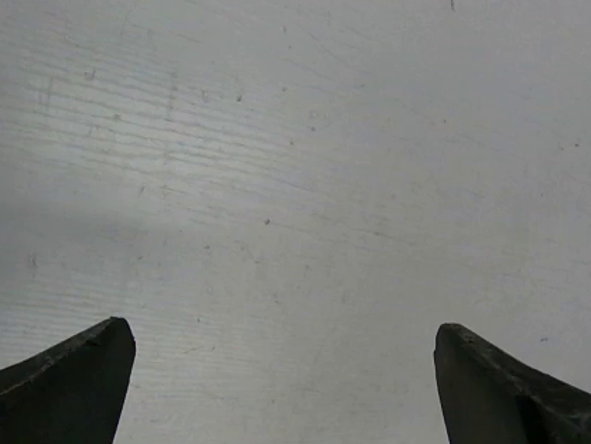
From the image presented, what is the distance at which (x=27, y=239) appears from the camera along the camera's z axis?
237 mm

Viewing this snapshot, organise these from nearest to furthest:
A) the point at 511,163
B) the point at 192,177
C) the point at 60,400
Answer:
the point at 60,400 → the point at 192,177 → the point at 511,163

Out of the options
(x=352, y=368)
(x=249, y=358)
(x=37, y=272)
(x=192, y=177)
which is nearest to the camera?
(x=37, y=272)

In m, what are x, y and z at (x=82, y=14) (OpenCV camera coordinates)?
(-0.087, -0.084, 0.235)

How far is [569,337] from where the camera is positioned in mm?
433

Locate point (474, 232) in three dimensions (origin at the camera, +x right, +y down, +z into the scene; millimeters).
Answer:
(117, 7, 362)

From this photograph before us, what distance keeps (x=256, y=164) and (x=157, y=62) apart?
0.216 ft

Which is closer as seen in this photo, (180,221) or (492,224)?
(180,221)

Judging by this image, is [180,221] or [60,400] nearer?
[60,400]

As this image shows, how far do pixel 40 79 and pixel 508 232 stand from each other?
29.6 cm

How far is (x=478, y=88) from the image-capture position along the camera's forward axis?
0.34 meters

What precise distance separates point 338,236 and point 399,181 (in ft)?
0.16

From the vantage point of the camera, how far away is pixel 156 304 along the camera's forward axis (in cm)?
26.8

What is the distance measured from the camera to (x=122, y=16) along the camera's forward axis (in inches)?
9.53

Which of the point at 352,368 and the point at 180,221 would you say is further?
the point at 352,368

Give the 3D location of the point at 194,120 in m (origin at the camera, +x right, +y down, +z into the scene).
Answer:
(-0.047, -0.046, 0.264)

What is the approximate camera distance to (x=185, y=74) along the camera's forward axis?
0.26 meters

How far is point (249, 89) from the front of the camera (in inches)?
10.78

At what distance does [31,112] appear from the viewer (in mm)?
231

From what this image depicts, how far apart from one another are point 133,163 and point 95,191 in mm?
21

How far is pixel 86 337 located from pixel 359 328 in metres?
0.23

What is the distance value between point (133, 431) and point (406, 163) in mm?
209

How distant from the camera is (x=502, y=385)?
9.6cm
